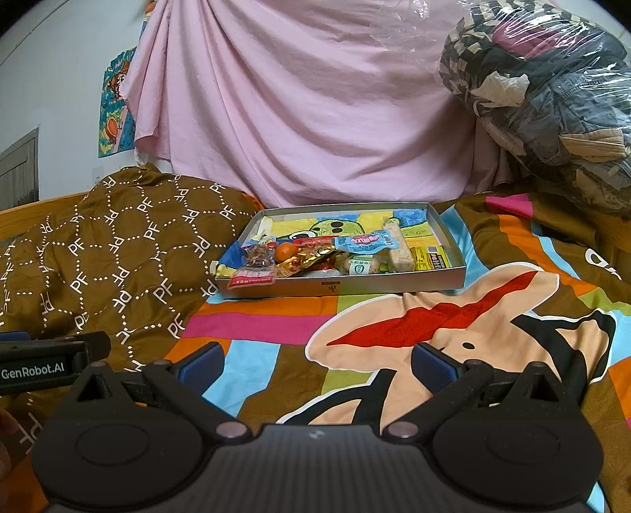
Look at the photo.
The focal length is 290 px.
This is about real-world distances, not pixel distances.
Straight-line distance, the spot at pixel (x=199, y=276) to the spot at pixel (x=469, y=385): 16.4 inches.
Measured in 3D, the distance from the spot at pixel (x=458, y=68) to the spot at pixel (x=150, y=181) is 24.6 inches.
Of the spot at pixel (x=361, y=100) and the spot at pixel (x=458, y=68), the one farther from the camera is the spot at pixel (x=361, y=100).
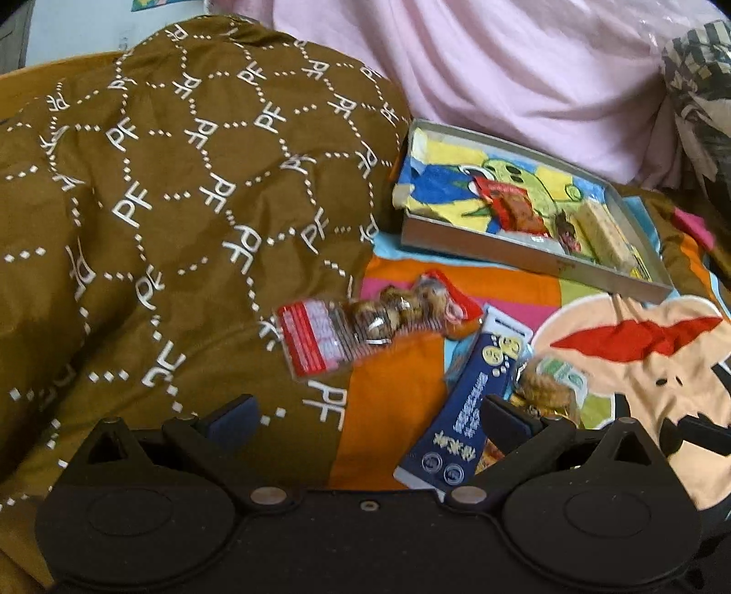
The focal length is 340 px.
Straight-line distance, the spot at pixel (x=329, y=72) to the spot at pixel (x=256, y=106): 4.0 inches.
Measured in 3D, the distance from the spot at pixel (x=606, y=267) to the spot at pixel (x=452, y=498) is 14.8 inches.
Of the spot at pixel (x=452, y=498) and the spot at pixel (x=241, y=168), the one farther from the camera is the spot at pixel (x=241, y=168).
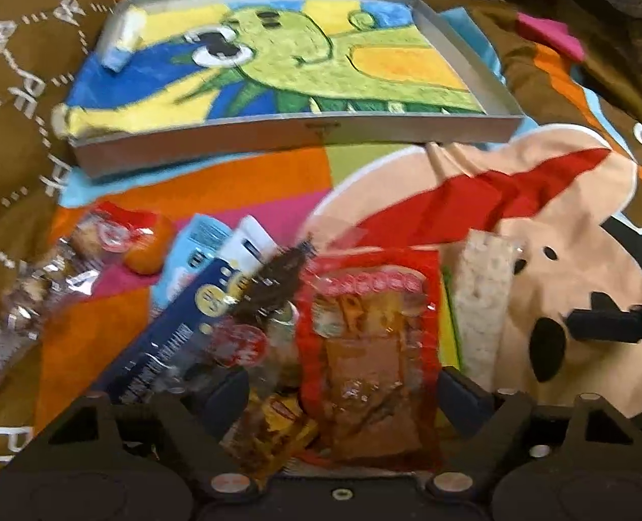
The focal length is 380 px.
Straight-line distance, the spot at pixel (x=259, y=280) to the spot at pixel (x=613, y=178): 12.2 inches.
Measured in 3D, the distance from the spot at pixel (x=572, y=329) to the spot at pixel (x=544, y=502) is 7.5 inches.
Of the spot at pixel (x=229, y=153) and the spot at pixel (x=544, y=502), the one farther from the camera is the spot at pixel (x=229, y=153).
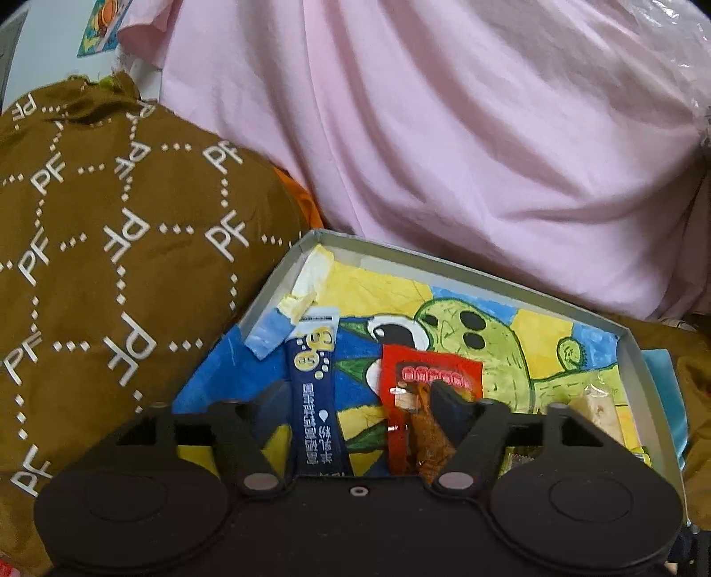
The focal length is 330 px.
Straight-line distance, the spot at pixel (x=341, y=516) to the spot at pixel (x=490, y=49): 16.2 inches.
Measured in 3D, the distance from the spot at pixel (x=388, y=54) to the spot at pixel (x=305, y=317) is 11.4 inches.
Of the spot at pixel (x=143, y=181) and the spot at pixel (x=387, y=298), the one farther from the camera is the spot at pixel (x=387, y=298).
